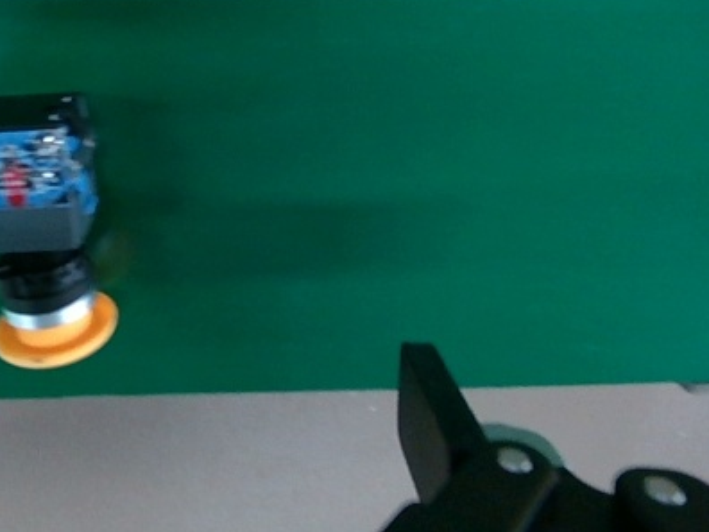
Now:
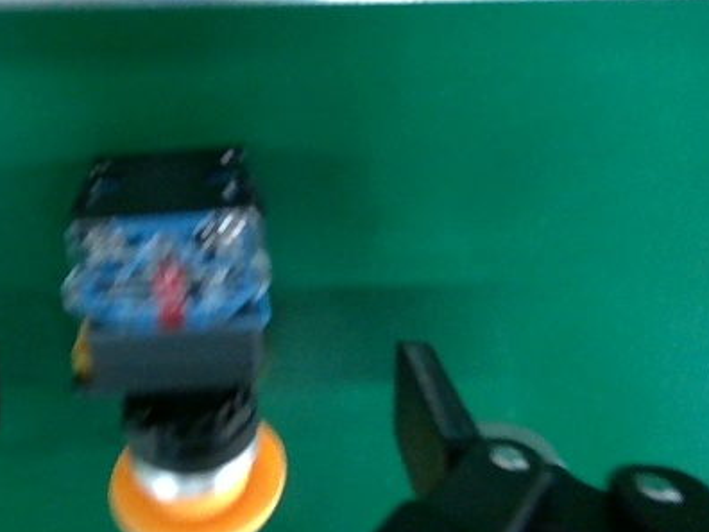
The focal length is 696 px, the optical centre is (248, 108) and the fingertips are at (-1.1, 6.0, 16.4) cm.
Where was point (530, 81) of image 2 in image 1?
[409, 51]
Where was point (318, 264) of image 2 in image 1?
[248, 185]
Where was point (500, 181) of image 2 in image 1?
[390, 124]
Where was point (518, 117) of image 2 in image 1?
[402, 77]
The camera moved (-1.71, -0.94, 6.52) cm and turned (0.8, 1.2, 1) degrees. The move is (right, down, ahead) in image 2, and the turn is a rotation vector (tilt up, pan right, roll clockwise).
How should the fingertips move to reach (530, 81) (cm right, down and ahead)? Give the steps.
Match in image 1: (409, 51)
Lens distortion: small
Corrected for the turn = (409, 51) rotated by (-0.8, -1.2, -1) degrees = (393, 58)
Parallax in x = 393 − 530 = -137 px
Pixels from centre = 393 − 248 = 145 px
Depth = (focal length × move right − pixels from centre × move ahead) ÷ parallax = (696 × (-1.71) − 145 × 6.52) ÷ (-137) = (-1190.16 − 945.4) ÷ (-137) = -2135.56 ÷ (-137) = 15.6 cm
Right of the camera = (x − centre x) × depth ÷ focal length = (530 − 248) × 15.6 ÷ 696 = 6.3 cm
Down from the camera = (y − centre y) × depth ÷ focal length = (81 − 108) × 15.6 ÷ 696 = -0.6 cm
From the fingertips = (right, down, depth) − fingertips = (6.3, -0.6, 15.6) − (-1.1, 6.0, 16.4) = (7.4, -6.6, -0.8) cm
Would the fingertips close on that exact spot? no
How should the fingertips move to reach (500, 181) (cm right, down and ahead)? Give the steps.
Match in image 1: (390, 124)
Lens distortion: small
Corrected for the turn = (390, 124) rotated by (-0.8, -1.2, -1) degrees = (375, 131)
Parallax in x = 375 − 500 = -125 px
Pixels from centre = 375 − 248 = 127 px
Depth = (focal length × move right − pixels from centre × move ahead) ÷ parallax = (696 × (-1.71) − 127 × 6.52) ÷ (-125) = (-1190.16 − 828.04) ÷ (-125) = -2018.2 ÷ (-125) = 16.1 cm
Right of the camera = (x − centre x) × depth ÷ focal length = (500 − 248) × 16.1 ÷ 696 = 5.8 cm
Down from the camera = (y − centre y) × depth ÷ focal length = (181 − 108) × 16.1 ÷ 696 = 1.7 cm
From the fingertips = (right, down, depth) − fingertips = (5.8, 1.7, 16.1) − (-1.1, 6.0, 16.4) = (6.9, -4.3, -0.3) cm
Would the fingertips close on that exact spot? no
